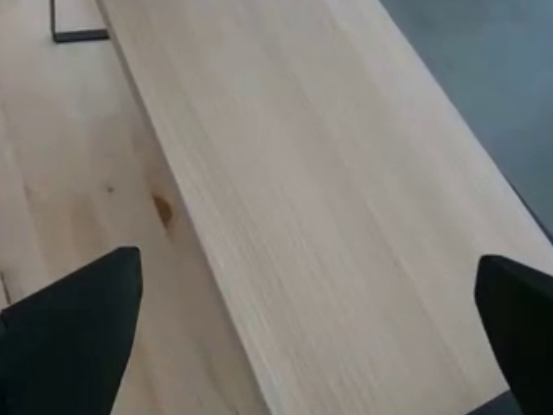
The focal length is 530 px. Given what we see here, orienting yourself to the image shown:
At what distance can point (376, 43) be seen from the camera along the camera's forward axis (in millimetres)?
355

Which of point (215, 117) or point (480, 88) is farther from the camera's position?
point (480, 88)

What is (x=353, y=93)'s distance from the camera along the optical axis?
322 millimetres

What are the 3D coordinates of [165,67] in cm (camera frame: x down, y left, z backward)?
(-7.6, 6.1, -28.2)

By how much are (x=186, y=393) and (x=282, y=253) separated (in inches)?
5.94

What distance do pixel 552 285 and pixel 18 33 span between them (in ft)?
1.555

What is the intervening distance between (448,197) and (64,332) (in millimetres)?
263

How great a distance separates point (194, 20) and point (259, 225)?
0.458 ft

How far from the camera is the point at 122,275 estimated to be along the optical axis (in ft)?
0.307

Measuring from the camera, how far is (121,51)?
28.1cm

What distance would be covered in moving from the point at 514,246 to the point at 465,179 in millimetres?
46

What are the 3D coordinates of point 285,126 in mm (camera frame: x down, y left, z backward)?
(-45, -5, -289)

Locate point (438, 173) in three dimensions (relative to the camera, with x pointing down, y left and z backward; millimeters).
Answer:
(-20, -94, -309)

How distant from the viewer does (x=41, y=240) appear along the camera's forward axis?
0.363 m

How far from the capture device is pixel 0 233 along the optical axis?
14.02 inches

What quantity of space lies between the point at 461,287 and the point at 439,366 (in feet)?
0.153

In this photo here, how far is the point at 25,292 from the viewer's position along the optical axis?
343mm

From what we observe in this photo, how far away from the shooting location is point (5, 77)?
0.418 m

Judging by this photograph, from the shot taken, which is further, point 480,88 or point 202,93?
point 480,88

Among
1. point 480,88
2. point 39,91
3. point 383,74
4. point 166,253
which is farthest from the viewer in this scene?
point 480,88

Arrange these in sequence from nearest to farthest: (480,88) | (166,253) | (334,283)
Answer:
(334,283) → (166,253) → (480,88)

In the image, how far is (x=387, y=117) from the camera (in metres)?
0.320

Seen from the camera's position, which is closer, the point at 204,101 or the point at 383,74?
the point at 204,101
